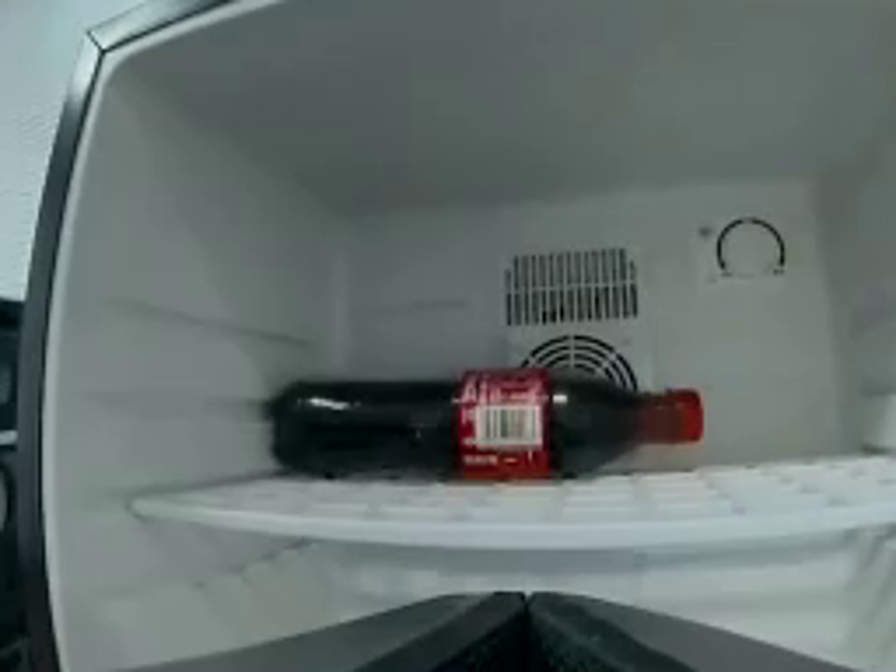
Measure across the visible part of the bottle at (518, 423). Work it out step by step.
Physical size ≈ 24.0 cm
Endpoints: (274, 423), (701, 423)
Size in the image = 701 - 274 = 427 px
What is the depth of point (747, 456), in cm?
31.4
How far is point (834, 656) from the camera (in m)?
0.29
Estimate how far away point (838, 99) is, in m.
0.23
